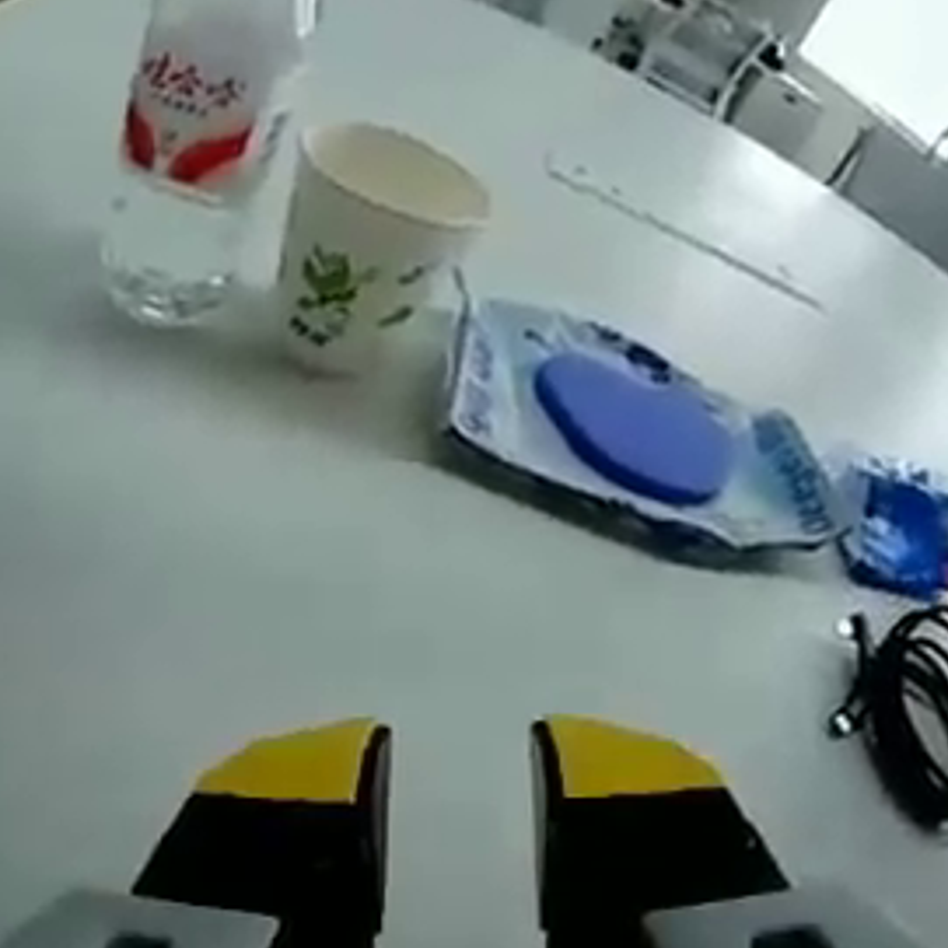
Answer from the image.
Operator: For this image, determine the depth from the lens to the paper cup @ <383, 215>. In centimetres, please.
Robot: Estimated at 23.1 centimetres.
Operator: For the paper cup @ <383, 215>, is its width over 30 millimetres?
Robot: Yes
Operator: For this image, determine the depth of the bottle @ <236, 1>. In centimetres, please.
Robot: 18.7 centimetres from the camera.
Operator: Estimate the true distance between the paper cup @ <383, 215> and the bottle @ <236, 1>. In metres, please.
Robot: The distance is about 0.083 metres.
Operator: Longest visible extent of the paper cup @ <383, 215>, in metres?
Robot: It's about 0.094 metres long.
